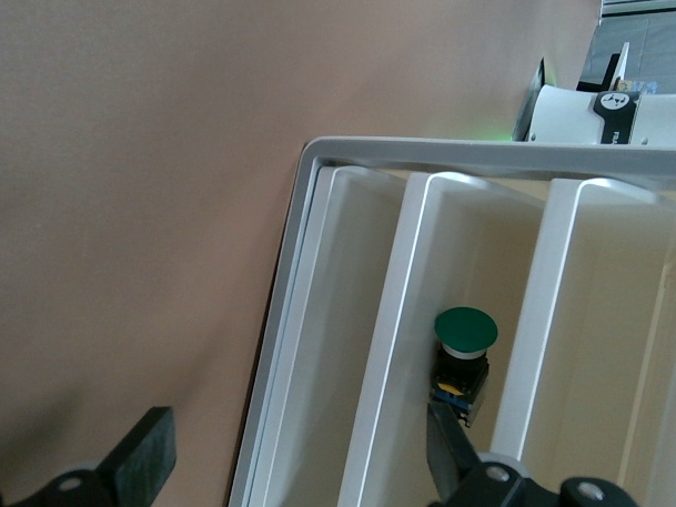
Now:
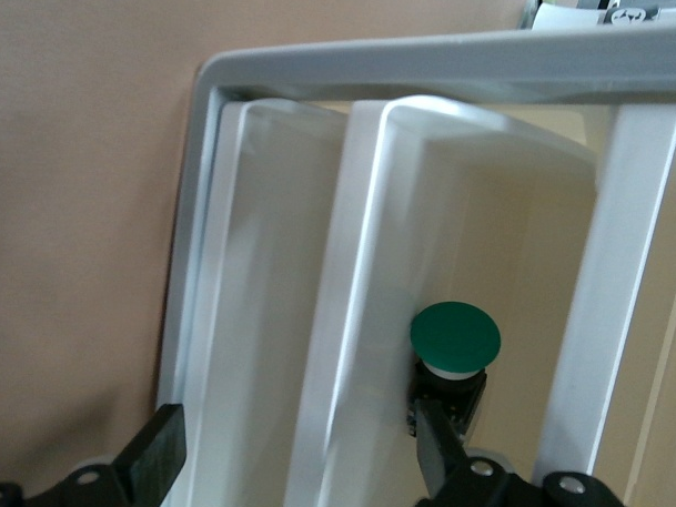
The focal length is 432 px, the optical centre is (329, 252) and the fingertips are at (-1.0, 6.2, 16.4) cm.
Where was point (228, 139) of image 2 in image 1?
[321, 190]
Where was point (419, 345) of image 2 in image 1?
[440, 335]
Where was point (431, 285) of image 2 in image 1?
[450, 295]
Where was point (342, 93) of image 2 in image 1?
[399, 167]
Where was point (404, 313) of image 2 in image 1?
[431, 314]
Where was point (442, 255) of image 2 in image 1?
[457, 276]
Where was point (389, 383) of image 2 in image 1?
[419, 362]
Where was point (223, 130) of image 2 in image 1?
[319, 184]
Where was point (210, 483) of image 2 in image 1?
[285, 444]
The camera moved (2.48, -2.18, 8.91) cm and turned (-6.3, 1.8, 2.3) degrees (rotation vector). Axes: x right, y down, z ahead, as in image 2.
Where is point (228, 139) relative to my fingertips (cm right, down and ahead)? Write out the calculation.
Same point in image 1: (321, 190)
Lens distortion: small
With the camera's turn undone = (321, 190) rotated by (6.3, -1.8, -2.3) degrees = (304, 141)
Shift in x = 304 - 228 = 76 px
Pixels from centre = 304 - 329 = -25 px
Depth = (focal length * move right - pixels from centre * move ahead) / shift = (432 * 2.48 - (-25) * 8.91) / 76 = (1071.36 - (-222.75)) / 76 = 1294.11 / 76 = 17.0 cm
Right of the camera = (x - centre x) * depth / focal length = (228 - 329) * 17.0 / 432 = -4.0 cm
Down from the camera = (y - centre y) * depth / focal length = (139 - 252) * 17.0 / 432 = -4.4 cm
Offset = (right, down, depth) - fingertips = (-4.0, -4.4, 17.0) - (-1.0, 6.2, 16.4) = (-3.0, -10.6, 0.6) cm
Is that point where the fingertips would close? no
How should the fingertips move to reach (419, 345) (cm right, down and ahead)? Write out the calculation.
Same point in image 1: (440, 335)
Lens distortion: small
With the camera's turn undone = (440, 335) rotated by (6.3, -1.8, -2.3) degrees = (426, 282)
Shift in y = 282 - 345 = -63 px
Pixels from centre = 282 - 252 = 30 px
Depth = (focal length * move down - pixels from centre * move ahead) / shift = (432 * (-2.18) - 30 * 8.91) / (-63) = (-941.76 - 267.3) / (-63) = -1209.06 / (-63) = 19.2 cm
Right of the camera = (x - centre x) * depth / focal length = (419 - 329) * 19.2 / 432 = 4.0 cm
Down from the camera = (y - centre y) * depth / focal length = (345 - 252) * 19.2 / 432 = 4.1 cm
Offset = (right, down, depth) - fingertips = (4.0, 4.1, 19.2) - (-1.0, 6.2, 16.4) = (5.0, -2.1, 2.8) cm
Is that point where the fingertips would close? no
